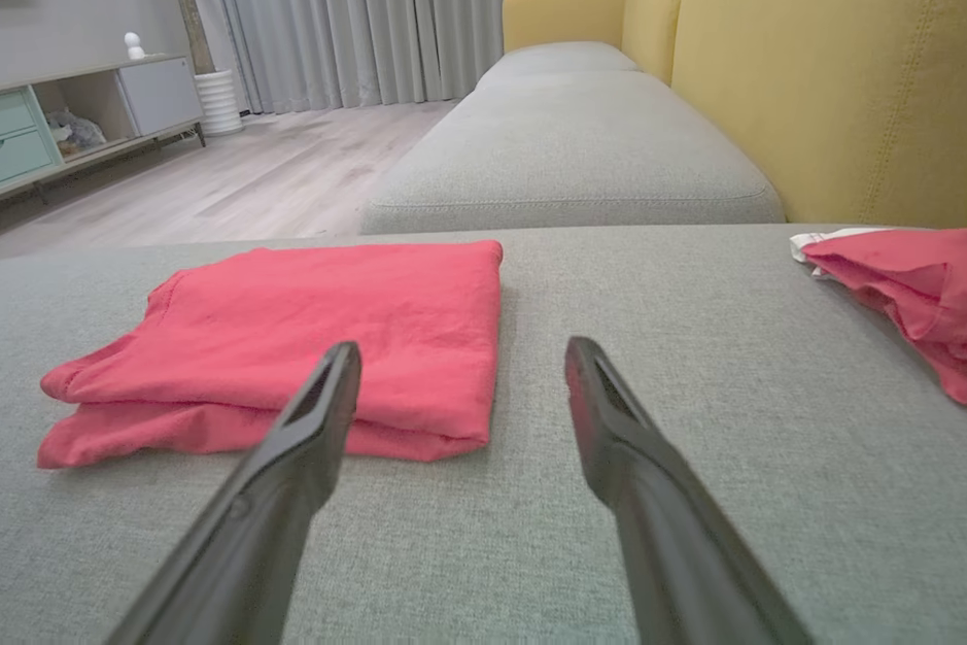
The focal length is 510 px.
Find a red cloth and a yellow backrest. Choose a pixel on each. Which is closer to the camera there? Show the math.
Red cloth: pixel (187, 385), depth ≈ 23.3 cm
Yellow backrest: pixel (896, 28), depth ≈ 45.2 cm
Depths: 23.3 < 45.2
Closer: red cloth
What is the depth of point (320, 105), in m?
3.659
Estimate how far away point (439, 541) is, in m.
0.187
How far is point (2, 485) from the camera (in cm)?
22.8
